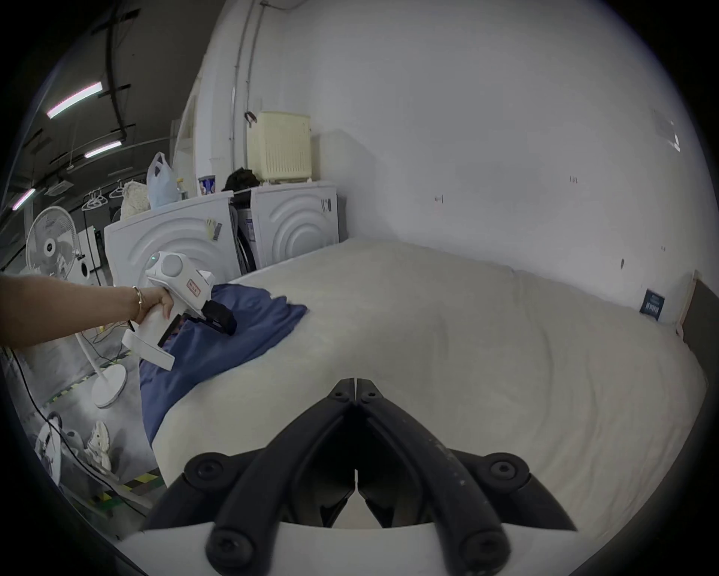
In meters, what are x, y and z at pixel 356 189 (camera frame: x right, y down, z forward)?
(-0.020, -0.633, 1.270)

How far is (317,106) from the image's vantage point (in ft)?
3.908

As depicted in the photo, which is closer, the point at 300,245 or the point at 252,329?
the point at 252,329

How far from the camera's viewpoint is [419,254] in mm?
901

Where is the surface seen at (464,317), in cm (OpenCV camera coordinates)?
(24.8, 6.7, 46.4)

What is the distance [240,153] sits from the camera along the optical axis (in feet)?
4.482

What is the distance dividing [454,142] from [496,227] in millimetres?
451

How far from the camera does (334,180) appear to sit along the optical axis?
1360 mm

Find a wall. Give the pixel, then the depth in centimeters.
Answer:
(467, 135), 73.8 centimeters

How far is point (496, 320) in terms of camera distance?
444 millimetres

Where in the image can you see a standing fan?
(52,245)

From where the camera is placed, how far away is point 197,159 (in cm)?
148.7

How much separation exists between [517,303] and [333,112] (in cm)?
154.6

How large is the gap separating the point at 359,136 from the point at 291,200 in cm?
61.5

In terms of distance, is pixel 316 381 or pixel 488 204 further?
pixel 488 204

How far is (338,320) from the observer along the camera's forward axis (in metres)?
0.471

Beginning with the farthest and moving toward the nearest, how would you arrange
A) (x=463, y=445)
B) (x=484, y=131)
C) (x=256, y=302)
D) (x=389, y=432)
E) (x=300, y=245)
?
(x=300, y=245), (x=484, y=131), (x=256, y=302), (x=463, y=445), (x=389, y=432)

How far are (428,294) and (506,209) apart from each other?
631mm

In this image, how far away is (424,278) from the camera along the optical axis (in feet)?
2.194
